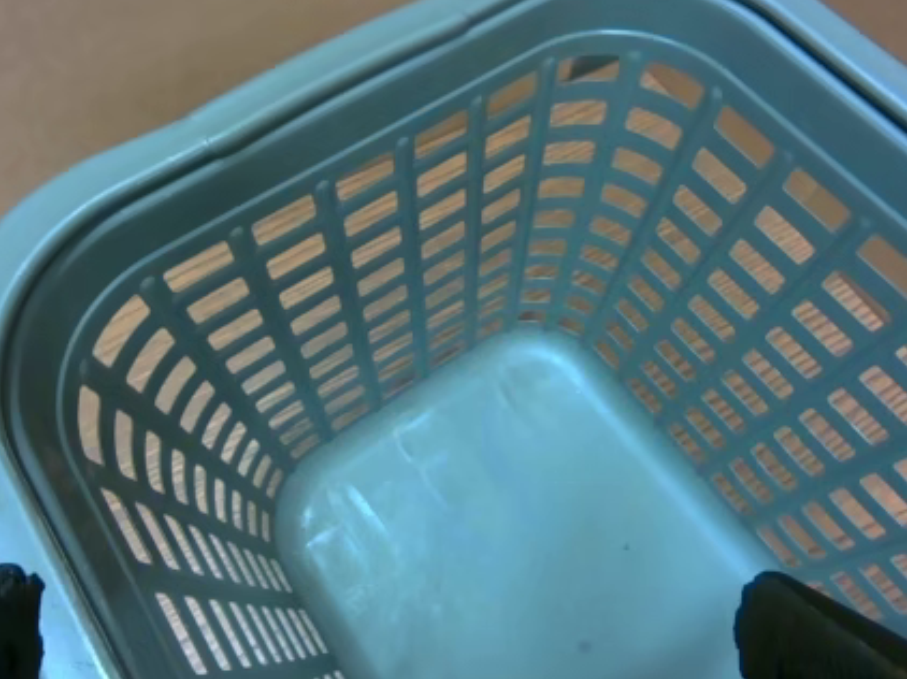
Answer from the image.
### How much reach is still needed along the approach axis to get level with the grey basket seen at (435,289)?
26.4 centimetres

### Compute the lateral displacement of the grey basket seen at (435,289) from the center of the fingertips.
1.3 centimetres right

